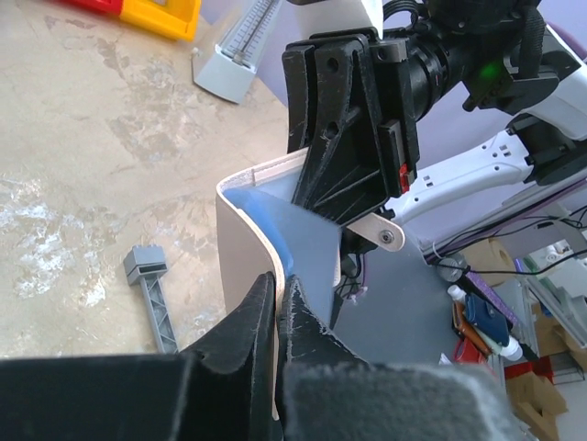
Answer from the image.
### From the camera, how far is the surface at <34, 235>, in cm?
33.9cm

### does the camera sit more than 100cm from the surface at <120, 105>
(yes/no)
No

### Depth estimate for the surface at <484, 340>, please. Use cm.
74.6cm

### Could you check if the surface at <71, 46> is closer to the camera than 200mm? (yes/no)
No

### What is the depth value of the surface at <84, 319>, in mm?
334mm

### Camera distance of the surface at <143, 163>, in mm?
462mm

